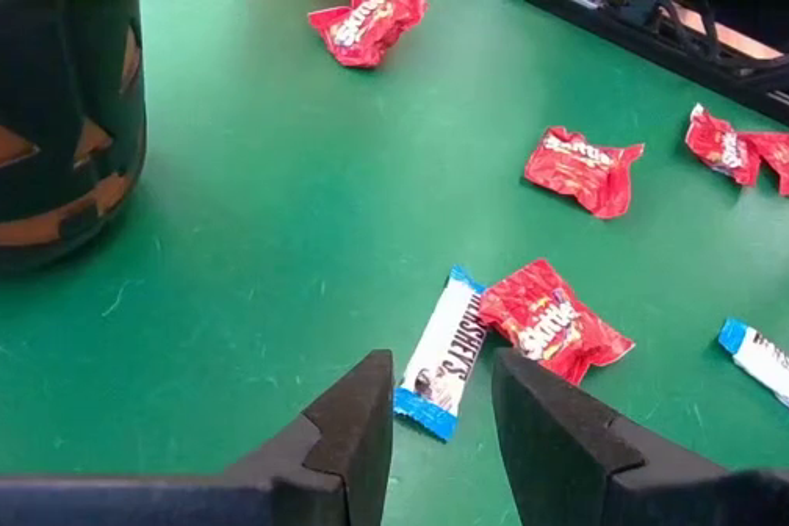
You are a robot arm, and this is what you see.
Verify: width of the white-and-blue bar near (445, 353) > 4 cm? no
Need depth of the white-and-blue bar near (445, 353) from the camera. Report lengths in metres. about 0.253 m
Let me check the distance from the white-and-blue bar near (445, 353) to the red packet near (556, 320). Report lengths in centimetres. about 6.6 cm
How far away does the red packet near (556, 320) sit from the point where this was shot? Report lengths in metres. about 0.272 m
